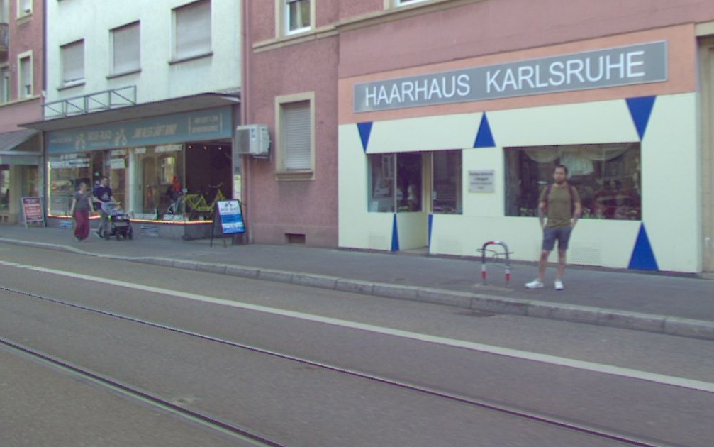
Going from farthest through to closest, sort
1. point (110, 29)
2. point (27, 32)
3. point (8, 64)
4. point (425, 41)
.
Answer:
point (8, 64), point (27, 32), point (110, 29), point (425, 41)

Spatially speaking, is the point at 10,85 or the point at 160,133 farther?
the point at 10,85

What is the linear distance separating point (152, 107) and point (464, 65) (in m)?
10.2

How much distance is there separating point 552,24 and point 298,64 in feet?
23.2

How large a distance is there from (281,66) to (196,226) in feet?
19.4

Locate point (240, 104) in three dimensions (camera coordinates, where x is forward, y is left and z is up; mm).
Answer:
(18335, 2942, 2978)

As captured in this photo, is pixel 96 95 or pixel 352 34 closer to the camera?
pixel 352 34

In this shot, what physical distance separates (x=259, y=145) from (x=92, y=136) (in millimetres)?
9989

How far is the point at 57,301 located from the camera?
405 inches

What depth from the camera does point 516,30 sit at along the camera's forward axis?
40.2ft

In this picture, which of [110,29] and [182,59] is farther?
[110,29]

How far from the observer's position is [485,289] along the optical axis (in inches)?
404

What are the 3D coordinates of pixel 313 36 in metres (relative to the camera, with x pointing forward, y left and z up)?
(16.48, 1.00, 4.25)

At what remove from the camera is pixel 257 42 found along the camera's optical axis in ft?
59.5

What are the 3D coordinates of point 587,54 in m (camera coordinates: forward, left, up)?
(11.24, -3.81, 2.70)

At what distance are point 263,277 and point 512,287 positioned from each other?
16.2 feet

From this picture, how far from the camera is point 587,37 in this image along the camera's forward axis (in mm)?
11208

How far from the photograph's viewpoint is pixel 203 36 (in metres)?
19.9

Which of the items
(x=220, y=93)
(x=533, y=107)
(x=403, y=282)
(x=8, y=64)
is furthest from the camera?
(x=8, y=64)

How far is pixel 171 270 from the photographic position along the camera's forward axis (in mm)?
15257

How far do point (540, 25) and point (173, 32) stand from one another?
12677mm

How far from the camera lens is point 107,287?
39.2ft

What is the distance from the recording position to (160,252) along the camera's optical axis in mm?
18974
